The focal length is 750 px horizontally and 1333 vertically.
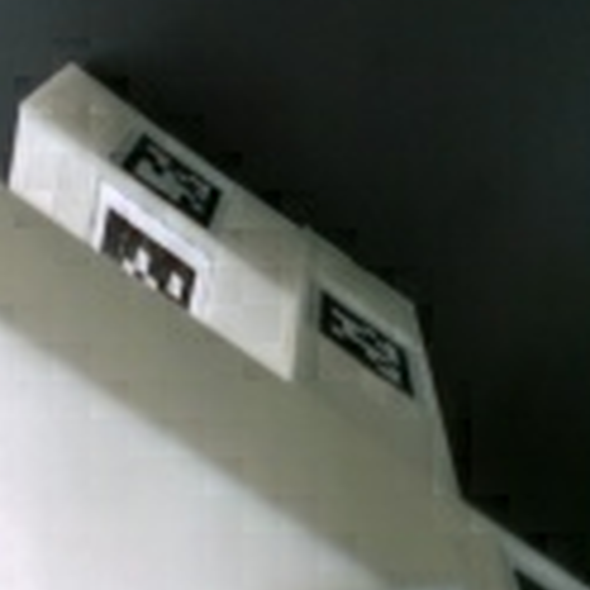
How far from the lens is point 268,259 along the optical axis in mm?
162

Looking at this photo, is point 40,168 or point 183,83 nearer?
point 40,168

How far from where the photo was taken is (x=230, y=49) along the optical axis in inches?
7.08

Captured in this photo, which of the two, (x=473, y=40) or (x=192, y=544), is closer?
(x=192, y=544)

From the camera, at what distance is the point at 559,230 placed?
0.183m

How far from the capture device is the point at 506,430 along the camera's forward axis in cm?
19.0

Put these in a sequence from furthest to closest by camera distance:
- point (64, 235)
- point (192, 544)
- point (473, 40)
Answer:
point (473, 40), point (64, 235), point (192, 544)

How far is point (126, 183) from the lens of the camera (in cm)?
15.4

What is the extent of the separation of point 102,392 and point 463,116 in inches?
4.54

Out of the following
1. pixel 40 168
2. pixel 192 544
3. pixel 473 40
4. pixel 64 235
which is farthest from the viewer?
pixel 473 40

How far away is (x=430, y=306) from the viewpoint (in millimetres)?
186

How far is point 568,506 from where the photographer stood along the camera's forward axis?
0.630 feet

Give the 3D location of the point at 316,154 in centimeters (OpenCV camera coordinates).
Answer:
(0.5, -1.9, 18.2)

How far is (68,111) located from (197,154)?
34 millimetres

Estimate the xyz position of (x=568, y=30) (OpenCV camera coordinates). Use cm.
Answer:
(6.3, -3.4, 17.7)

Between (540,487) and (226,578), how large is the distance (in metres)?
0.125

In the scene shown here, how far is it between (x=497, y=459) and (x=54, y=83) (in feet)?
0.387

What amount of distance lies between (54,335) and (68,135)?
67 millimetres

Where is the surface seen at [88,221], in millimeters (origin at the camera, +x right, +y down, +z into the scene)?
(-42, -8, 153)

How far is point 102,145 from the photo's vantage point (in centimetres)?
15.8

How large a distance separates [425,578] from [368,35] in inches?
3.92

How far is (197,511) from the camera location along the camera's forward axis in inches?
3.46

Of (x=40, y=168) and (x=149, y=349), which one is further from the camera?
(x=40, y=168)
